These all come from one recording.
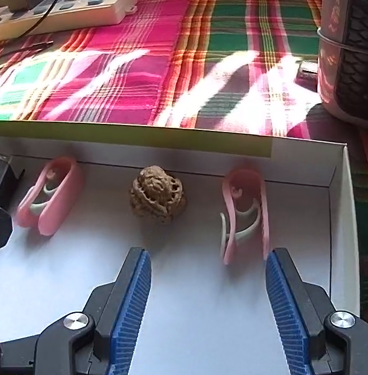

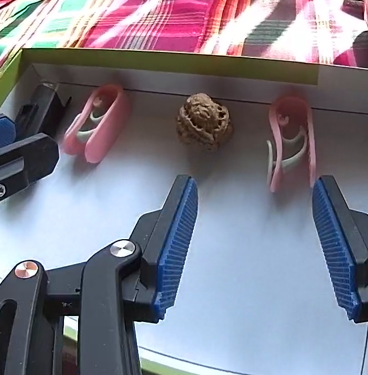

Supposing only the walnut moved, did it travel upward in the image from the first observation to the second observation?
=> yes
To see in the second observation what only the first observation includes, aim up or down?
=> up
